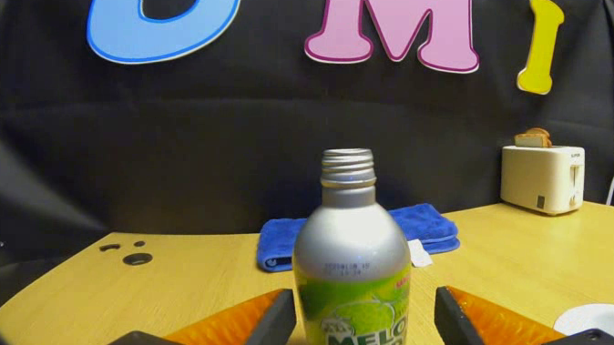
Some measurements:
Comparing the surface at x=245, y=321 and the surface at x=532, y=135, the more distant object is the surface at x=532, y=135.
Seen from the camera, the surface at x=292, y=10 lies at a depth of 41.5 centimetres.
Measured from the camera, the surface at x=465, y=153 is 54.5 centimetres away.
